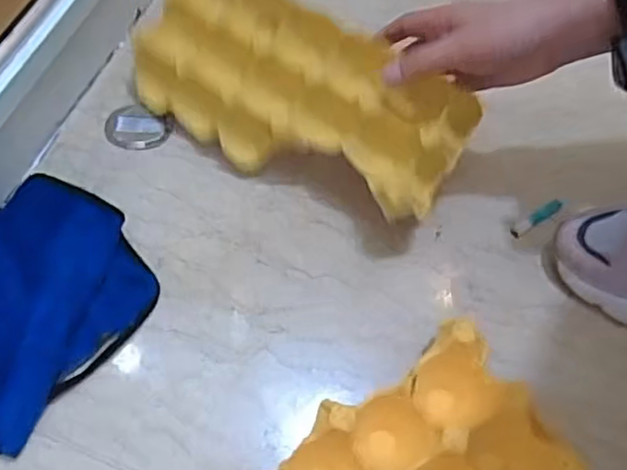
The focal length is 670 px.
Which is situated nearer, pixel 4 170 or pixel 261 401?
pixel 261 401

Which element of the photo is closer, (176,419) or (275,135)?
(176,419)

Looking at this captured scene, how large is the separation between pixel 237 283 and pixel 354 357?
10.5cm

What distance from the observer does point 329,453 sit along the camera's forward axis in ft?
1.352

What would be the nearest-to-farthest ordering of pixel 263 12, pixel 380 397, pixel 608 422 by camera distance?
pixel 380 397 → pixel 608 422 → pixel 263 12

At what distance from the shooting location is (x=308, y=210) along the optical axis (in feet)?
1.808

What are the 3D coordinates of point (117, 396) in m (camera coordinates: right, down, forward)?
(-0.138, 0.114, 0.456)

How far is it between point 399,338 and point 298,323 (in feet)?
0.250

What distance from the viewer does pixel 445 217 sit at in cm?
56.1

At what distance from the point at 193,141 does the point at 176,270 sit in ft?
0.395

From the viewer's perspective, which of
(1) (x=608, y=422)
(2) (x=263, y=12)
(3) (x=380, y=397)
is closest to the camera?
(3) (x=380, y=397)

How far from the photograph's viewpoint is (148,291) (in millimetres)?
494

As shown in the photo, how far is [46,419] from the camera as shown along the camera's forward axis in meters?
0.441

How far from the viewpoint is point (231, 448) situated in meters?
0.453

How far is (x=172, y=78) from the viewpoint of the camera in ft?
1.766

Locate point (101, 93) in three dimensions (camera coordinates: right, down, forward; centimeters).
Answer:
(-19.0, -12.7, 58.0)

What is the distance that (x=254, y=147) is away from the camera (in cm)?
54.0

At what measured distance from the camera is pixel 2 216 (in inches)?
18.64

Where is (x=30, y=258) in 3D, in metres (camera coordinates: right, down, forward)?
(-0.205, 0.017, 0.465)

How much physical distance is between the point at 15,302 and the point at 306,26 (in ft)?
1.017

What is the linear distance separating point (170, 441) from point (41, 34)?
1.031ft

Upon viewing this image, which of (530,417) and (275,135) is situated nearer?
(530,417)

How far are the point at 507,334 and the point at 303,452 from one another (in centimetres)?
19.2
